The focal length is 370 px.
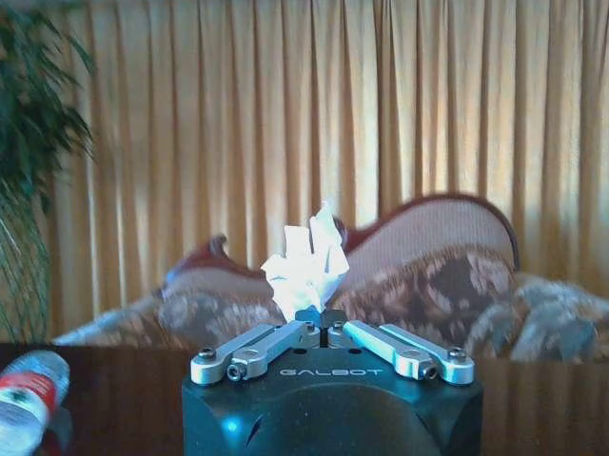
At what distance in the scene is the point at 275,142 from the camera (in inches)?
89.59

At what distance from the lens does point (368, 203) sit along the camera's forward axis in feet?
7.186

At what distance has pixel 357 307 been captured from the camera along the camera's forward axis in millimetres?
1449

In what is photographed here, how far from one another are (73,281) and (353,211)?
1.919m

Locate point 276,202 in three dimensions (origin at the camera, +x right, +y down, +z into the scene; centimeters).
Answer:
(-15.0, -16.9, 229.8)

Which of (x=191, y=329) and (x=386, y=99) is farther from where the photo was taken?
(x=386, y=99)

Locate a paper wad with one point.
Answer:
(305, 266)

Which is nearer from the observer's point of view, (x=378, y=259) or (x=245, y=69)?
(x=378, y=259)

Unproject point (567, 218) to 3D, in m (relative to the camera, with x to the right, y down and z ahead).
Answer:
(1.533, -0.070, 2.126)

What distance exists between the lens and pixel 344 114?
7.270 feet

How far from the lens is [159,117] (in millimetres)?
2355

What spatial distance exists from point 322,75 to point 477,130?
969 millimetres

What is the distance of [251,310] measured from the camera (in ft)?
5.103

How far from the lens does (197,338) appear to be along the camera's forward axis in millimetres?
1497

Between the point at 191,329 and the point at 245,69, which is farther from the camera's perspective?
the point at 245,69

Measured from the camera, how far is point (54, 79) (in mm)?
1975

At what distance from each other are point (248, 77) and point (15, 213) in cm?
144.5

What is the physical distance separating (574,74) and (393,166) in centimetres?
111.2
